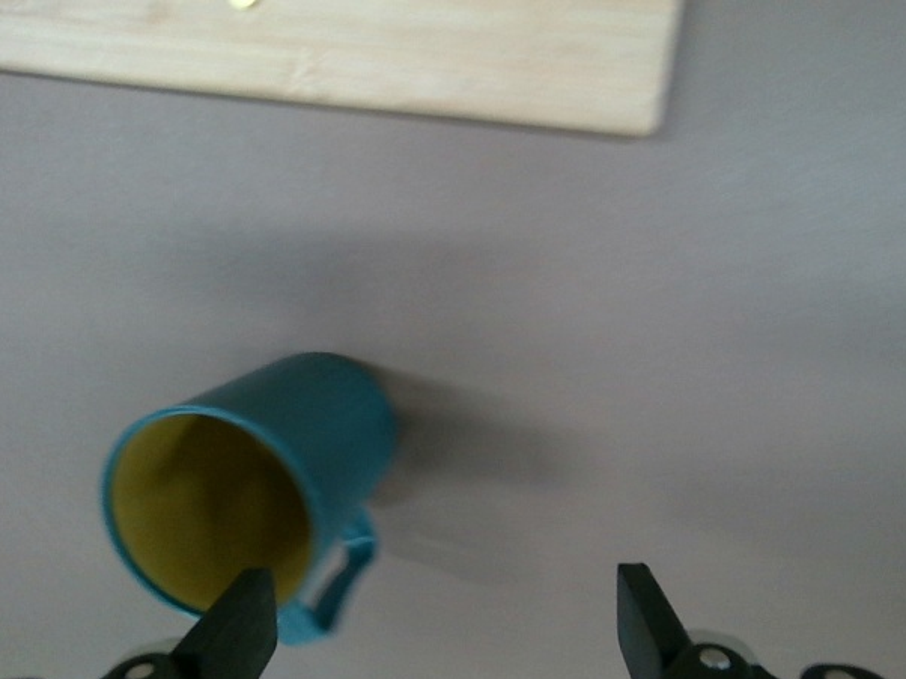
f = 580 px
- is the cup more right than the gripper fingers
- no
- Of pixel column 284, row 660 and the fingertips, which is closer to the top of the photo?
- The fingertips are closer to the top edge than pixel column 284, row 660.
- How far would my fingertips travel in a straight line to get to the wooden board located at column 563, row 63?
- From the end effector fingertips to the wooden board it is 0.189 m.
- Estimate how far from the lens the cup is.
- The camera sees the cup at a depth of 0.238 m.
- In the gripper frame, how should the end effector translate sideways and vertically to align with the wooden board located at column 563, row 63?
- In the gripper's frame, pointing the fingers straight at the wooden board located at column 563, row 63 calls for a shift of 0.042 m to the right and 0.167 m up.
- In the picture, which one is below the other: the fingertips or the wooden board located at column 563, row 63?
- The fingertips appear below the wooden board located at column 563, row 63 in the picture.
